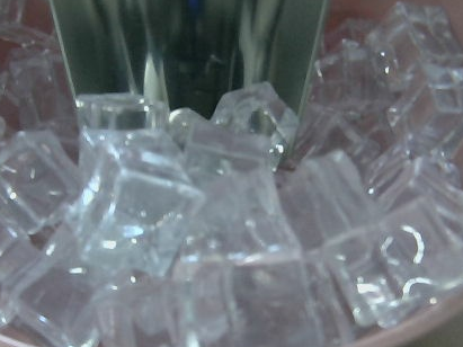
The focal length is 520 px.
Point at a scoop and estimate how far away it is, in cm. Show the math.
Position in the image: (177, 33)
Edge pixels: (60, 38), (319, 38)
Size in the image = 319 - 60 = 259 px
Real size ≈ 8.1 cm
Distance = focal length * real size / size in the image = 520 * 8.1 / 259 = 16.3 cm
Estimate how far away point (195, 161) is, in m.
0.148
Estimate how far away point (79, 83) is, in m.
0.169
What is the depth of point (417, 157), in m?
0.162
